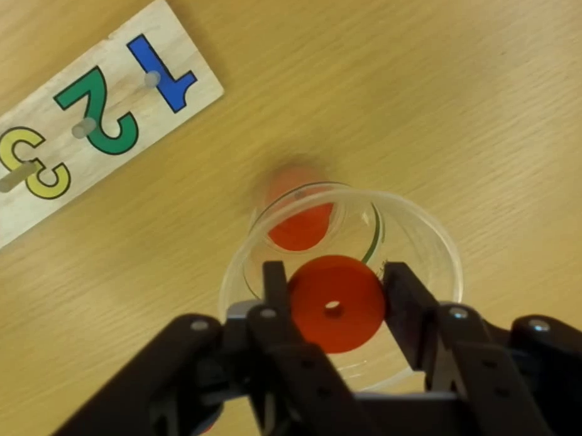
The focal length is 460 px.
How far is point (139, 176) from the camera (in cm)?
26.2
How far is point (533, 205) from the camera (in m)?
0.290
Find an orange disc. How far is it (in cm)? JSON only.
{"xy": [333, 286], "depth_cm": 16.7}
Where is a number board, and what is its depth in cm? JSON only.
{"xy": [98, 90], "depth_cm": 23.0}
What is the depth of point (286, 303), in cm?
13.4
